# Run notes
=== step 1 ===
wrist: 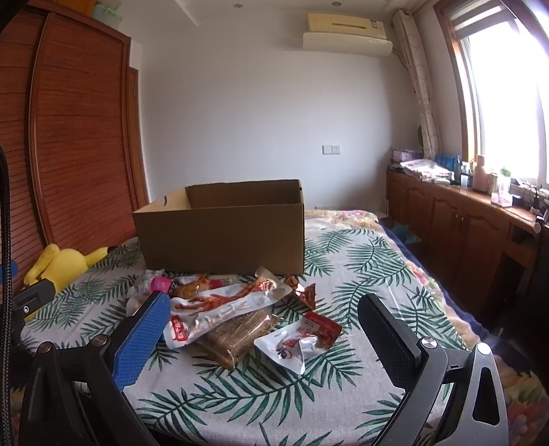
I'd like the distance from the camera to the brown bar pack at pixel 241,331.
The brown bar pack at pixel 241,331 is at a depth of 9 inches.
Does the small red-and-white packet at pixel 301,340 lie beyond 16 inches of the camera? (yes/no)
no
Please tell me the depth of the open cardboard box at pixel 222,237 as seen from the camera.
The camera's distance to the open cardboard box at pixel 222,237 comes out to 14 inches.
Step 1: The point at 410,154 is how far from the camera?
Along the camera's viewing axis, the point at 410,154 is 69 inches out.
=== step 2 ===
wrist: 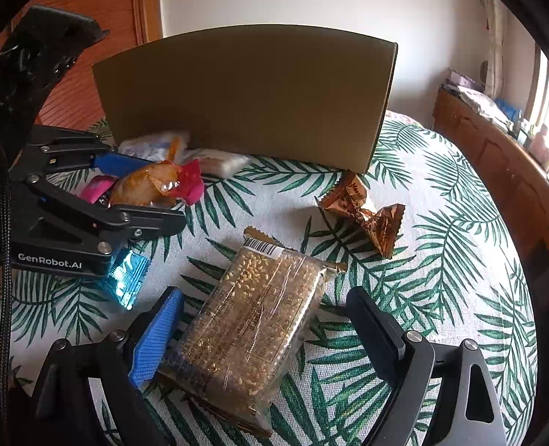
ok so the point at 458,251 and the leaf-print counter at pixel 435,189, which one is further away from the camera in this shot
For the point at 458,251 versus the leaf-print counter at pixel 435,189, the deeper object is the leaf-print counter at pixel 435,189.
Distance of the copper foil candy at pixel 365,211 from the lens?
Looking through the camera, the copper foil candy at pixel 365,211 is about 5 inches away.
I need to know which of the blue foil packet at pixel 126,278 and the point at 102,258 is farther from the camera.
Of the blue foil packet at pixel 126,278 and the point at 102,258, the one with the larger depth is the blue foil packet at pixel 126,278.
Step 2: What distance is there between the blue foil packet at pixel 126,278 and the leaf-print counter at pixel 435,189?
The straight-line distance between the blue foil packet at pixel 126,278 and the leaf-print counter at pixel 435,189 is 11 inches.
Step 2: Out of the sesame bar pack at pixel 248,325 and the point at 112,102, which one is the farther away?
Seen from the camera, of the sesame bar pack at pixel 248,325 and the point at 112,102 the further one is the point at 112,102.
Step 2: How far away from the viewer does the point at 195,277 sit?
From where the picture was taken, the point at 195,277 is about 5 inches away.
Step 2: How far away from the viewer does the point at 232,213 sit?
The depth of the point at 232,213 is 6 inches.
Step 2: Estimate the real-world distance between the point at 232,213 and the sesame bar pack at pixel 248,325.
distance from the point at 232,213 to the sesame bar pack at pixel 248,325 is roughly 3 inches
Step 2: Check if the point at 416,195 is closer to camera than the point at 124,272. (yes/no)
no
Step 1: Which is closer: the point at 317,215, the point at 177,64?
Looking at the point at 317,215 and the point at 177,64, the camera sits closer to the point at 317,215.
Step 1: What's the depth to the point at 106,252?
From where the picture was taken, the point at 106,252 is about 26 inches away.
